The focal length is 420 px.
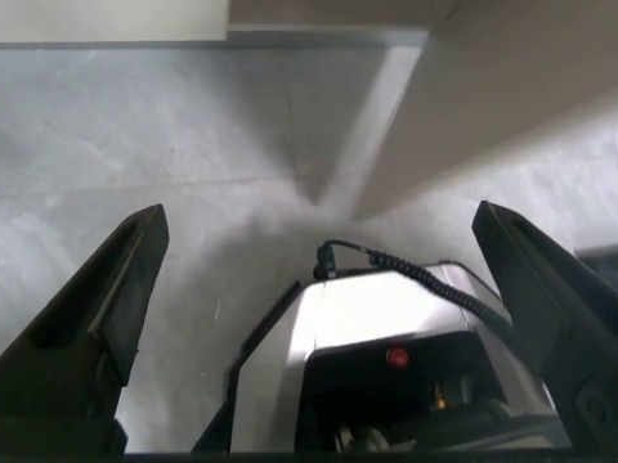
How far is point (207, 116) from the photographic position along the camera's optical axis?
2.622 feet

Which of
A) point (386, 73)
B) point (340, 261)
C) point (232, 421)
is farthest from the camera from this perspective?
point (386, 73)

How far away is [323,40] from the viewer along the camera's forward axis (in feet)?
2.784

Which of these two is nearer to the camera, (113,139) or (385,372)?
(385,372)

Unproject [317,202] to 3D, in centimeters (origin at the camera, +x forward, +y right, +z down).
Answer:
(83.5, 1.5, -5.6)

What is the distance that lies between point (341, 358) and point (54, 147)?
610 millimetres

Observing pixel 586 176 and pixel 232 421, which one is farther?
pixel 586 176

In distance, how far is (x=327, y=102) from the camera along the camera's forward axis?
86.4 centimetres

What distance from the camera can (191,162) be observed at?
0.783 m

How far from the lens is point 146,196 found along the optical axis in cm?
75.4

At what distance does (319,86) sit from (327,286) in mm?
473

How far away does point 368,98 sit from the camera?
88.8cm

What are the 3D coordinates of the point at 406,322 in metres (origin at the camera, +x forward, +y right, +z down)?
(0.580, 0.132, 0.125)

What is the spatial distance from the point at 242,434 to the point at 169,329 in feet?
0.944

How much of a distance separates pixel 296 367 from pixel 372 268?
0.169 metres

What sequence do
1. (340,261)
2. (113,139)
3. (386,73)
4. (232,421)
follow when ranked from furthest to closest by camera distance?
1. (386,73)
2. (113,139)
3. (340,261)
4. (232,421)

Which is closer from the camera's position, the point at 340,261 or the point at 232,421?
the point at 232,421

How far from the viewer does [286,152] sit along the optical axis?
0.833 meters

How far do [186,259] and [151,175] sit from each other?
166mm

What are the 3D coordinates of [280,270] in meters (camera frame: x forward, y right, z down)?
(0.800, -0.056, 0.075)

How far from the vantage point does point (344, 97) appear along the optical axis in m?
0.874

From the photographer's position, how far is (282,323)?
545mm

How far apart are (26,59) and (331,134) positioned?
0.573 m
